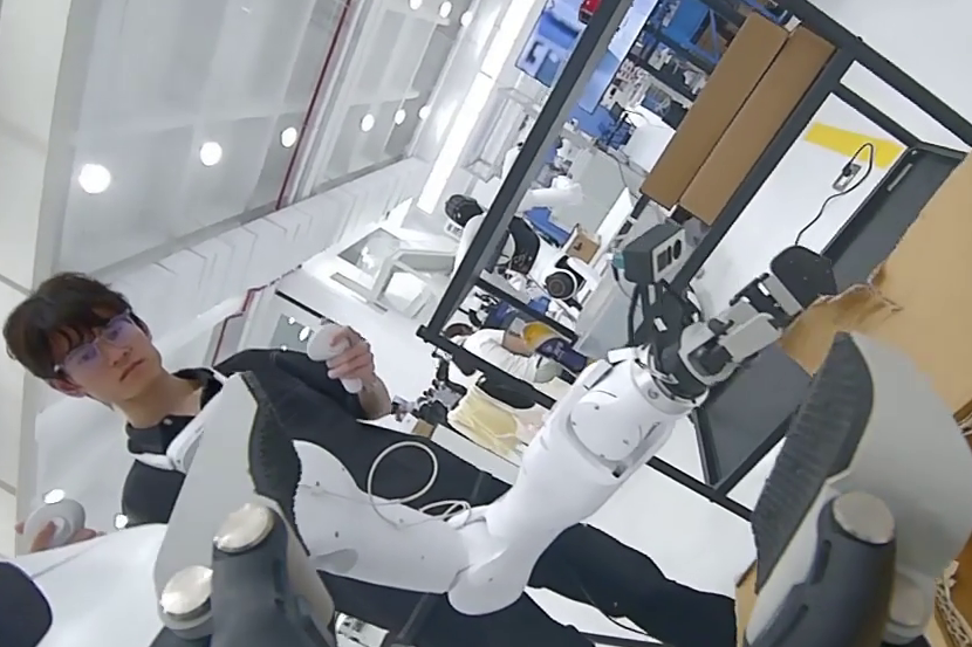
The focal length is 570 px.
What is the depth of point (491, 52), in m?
5.12
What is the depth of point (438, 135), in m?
5.49
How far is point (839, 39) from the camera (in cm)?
75.9
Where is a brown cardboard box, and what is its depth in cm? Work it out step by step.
Position in the image: (758, 43)
Opposite edges: (657, 202), (771, 22)
Apparent size = sqrt((771 - 657)^2 + (202 - 22)^2) = 213 px
Real size ≈ 29.9 cm
Depth = focal length * real size / apparent size = 570 * 29.9 / 213 = 80.0 cm
